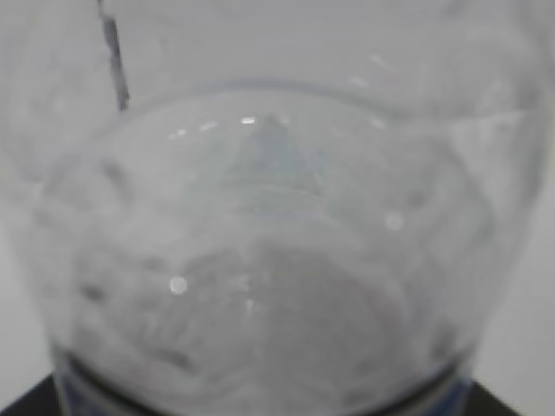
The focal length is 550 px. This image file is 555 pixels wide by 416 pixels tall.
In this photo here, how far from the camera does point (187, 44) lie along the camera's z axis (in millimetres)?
366

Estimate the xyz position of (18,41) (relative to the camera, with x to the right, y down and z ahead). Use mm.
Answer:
(-155, -100, 325)

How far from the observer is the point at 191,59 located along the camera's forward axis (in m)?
0.37

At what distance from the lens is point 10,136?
13.25 inches

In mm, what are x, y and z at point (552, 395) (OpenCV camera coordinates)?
(108, 74, 229)

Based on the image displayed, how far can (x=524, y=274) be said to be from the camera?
0.944ft

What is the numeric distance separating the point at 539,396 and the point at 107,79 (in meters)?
0.29

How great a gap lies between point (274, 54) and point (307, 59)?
0.03 m

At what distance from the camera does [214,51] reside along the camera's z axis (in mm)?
374

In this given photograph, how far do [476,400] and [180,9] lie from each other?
1.062 ft

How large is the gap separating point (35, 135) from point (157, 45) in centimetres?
9.7

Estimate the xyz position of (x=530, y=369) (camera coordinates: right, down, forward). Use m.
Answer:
(0.105, 0.067, 0.239)

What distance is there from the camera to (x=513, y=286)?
0.920 ft

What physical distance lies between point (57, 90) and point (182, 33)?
8.9 centimetres

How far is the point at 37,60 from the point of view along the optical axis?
1.090 ft

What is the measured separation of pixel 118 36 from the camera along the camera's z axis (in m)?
0.35

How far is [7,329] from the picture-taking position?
0.26 m
